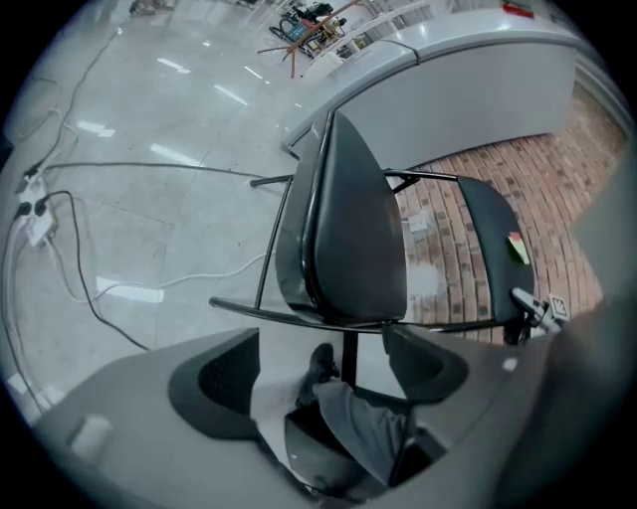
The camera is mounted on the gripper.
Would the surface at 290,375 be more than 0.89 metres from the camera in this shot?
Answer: no
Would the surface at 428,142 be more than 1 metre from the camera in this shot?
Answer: no
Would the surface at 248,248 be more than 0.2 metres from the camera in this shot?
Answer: yes
